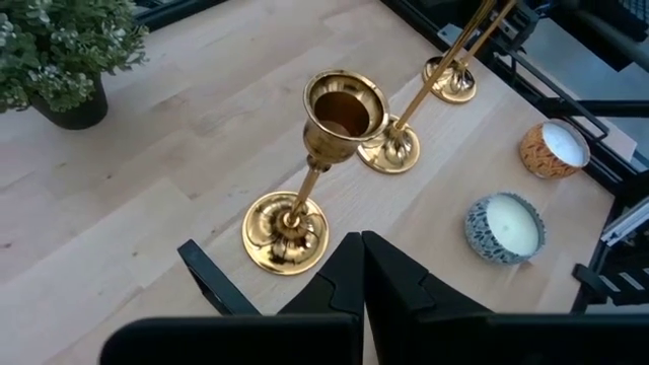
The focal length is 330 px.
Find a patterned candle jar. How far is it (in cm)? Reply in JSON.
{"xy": [503, 223], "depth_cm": 27.8}
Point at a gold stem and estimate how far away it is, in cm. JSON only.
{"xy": [429, 81], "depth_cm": 25.5}
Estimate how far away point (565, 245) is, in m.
0.517
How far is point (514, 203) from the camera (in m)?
0.291
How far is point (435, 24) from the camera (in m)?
0.654
